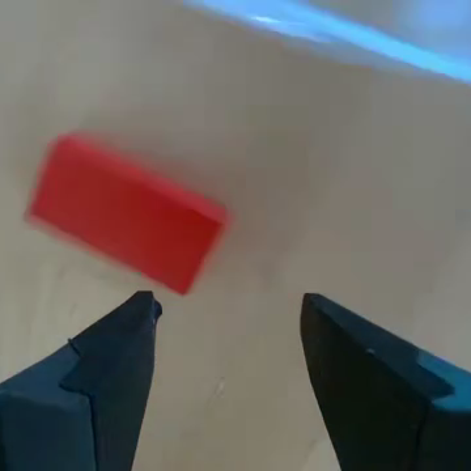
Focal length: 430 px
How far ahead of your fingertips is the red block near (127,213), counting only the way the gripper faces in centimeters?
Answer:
About 3.7 centimeters.
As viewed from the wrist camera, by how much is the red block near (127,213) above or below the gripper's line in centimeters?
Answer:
1.6 centimeters up.
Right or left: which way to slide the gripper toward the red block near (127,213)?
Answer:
Left.
